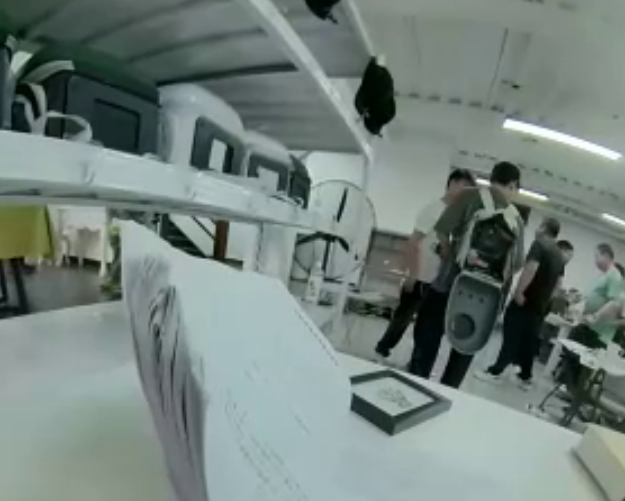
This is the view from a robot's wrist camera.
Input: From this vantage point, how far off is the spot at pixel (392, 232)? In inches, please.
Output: 190.8 in
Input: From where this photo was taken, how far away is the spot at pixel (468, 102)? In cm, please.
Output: 375.0 cm
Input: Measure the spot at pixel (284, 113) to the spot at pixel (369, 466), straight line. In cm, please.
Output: 132.2 cm
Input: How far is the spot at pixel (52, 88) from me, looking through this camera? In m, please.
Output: 0.463 m
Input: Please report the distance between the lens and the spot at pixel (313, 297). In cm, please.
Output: 158.1 cm
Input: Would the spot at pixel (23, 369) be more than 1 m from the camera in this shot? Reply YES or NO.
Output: NO
